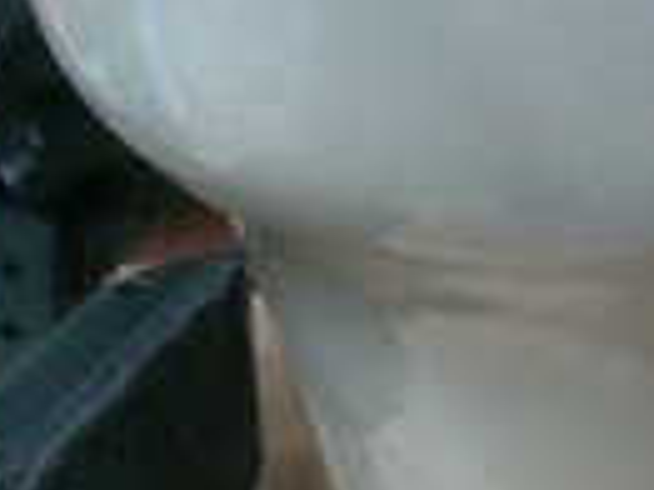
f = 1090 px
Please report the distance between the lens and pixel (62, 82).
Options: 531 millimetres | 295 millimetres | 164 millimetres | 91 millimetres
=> 164 millimetres
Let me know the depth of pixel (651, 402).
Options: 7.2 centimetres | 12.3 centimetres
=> 7.2 centimetres
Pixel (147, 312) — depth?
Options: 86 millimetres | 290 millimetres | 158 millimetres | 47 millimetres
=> 86 millimetres
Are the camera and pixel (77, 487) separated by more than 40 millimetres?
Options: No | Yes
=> Yes
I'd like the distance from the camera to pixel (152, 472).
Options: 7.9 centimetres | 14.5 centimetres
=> 7.9 centimetres
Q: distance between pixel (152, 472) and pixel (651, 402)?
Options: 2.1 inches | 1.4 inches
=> 1.4 inches
